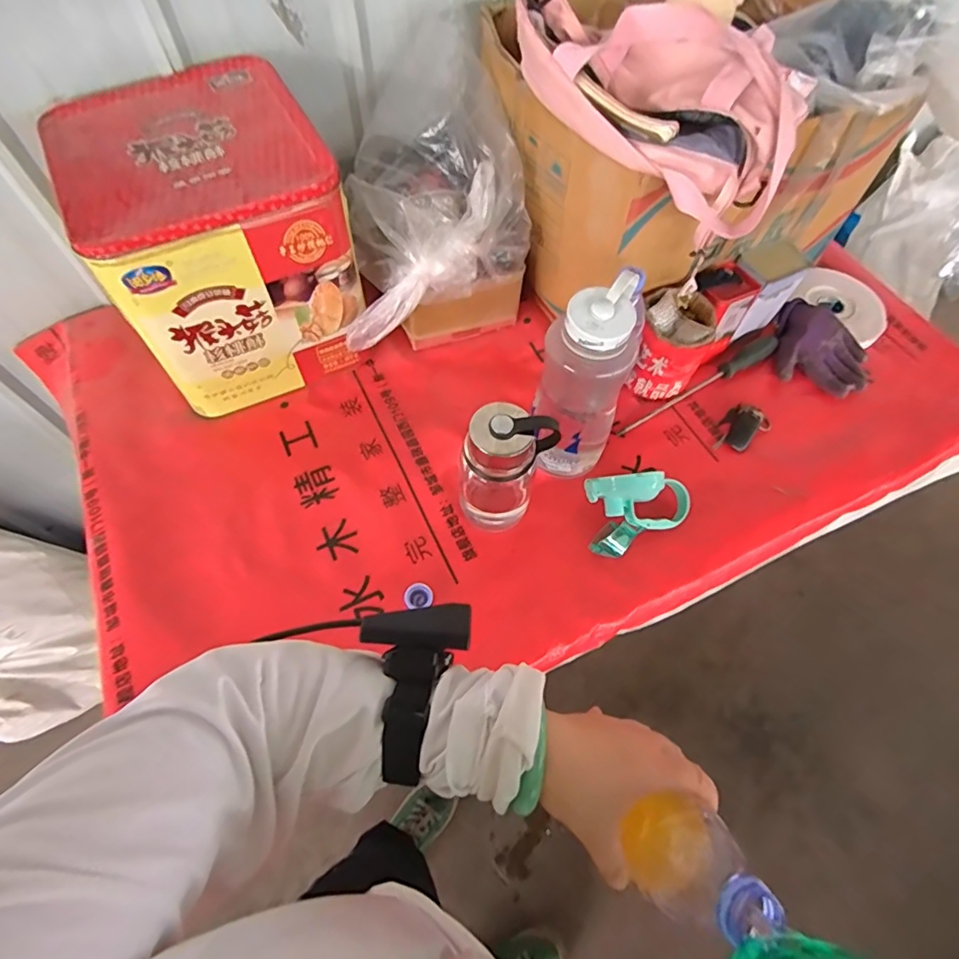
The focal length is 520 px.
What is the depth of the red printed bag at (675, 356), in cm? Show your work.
Edges: (692, 292), (663, 401)
Real size ≈ 15.4 cm
Size in pixels = √((692 − 663)² + (401 − 292)²) = 113 px
Depth = focal length × real size ÷ size in pixels = 520 × 15.4 ÷ 113 = 70.9 cm
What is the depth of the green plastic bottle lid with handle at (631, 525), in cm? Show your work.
Edges: (586, 498), (690, 498)
Real size ≈ 12.4 cm
Size in pixels = 690 − 586 = 104 px
Depth = focal length × real size ÷ size in pixels = 520 × 12.4 ÷ 104 = 62.0 cm
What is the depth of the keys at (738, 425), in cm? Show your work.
Edges: (714, 448), (757, 408)
Real size ≈ 8.2 cm
Size in pixels = √((757 − 714)² + (448 − 408)²) = 59 px
Depth = focal length × real size ÷ size in pixels = 520 × 8.2 ÷ 59 = 72.3 cm
